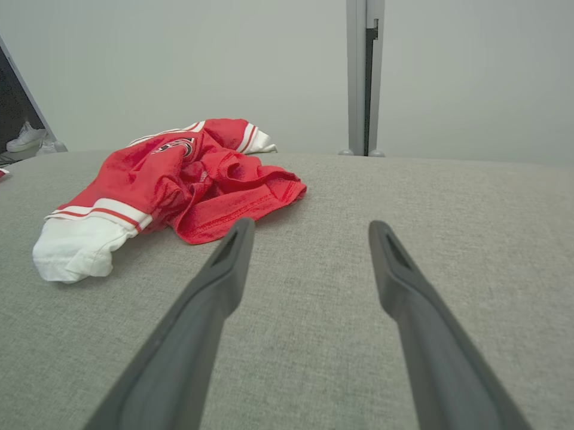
what depth is the point at column 537, row 80 at
Report lengths in centimeters. Answer: 45.5 centimeters
What's the depth to the point at column 493, row 226? Report lengths in centimeters. Answer: 22.4 centimeters
Please tell me the depth of the point at column 225, row 180 as seen from the camera. Report lengths in centimeters. Answer: 26.9 centimeters
Say which is nearer to the lens: the point at column 567, row 219 or the point at column 235, row 15. Answer: the point at column 567, row 219
distance the point at column 2, row 112 and the point at column 235, row 15
Report lengths in centimeters. Answer: 175.7 centimeters
